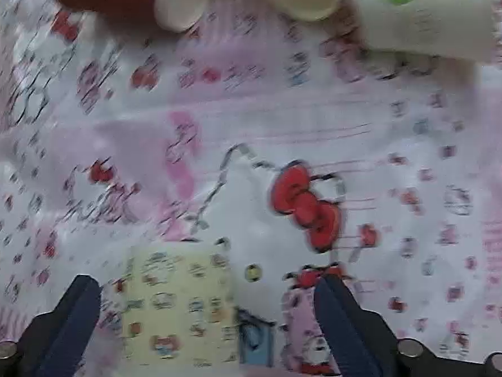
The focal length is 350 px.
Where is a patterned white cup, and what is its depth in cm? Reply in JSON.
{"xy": [181, 341], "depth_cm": 14.4}
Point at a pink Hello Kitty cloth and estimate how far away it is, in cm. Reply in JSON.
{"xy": [485, 206], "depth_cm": 15.2}
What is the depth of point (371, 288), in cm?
16.4
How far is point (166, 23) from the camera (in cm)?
23.9
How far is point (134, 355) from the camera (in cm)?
14.3
